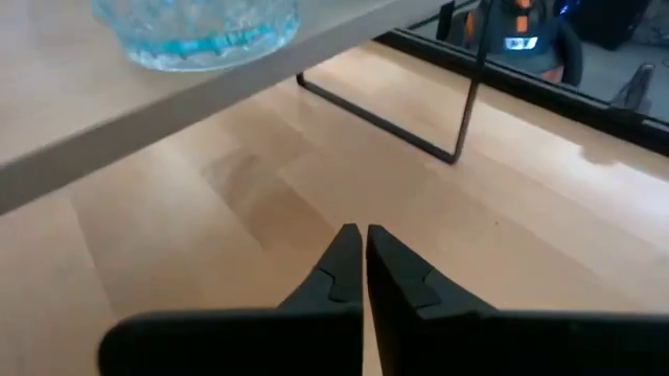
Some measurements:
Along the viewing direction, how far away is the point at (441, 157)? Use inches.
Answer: Looks like 11 in.
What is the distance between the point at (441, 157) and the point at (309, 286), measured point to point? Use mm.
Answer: Somewhere around 238 mm.
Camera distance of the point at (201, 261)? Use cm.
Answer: Around 23 cm.
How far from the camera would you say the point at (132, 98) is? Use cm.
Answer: Somewhere near 9 cm.
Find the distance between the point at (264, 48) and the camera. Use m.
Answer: 0.11 m or so.
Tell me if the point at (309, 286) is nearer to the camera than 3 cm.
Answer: No
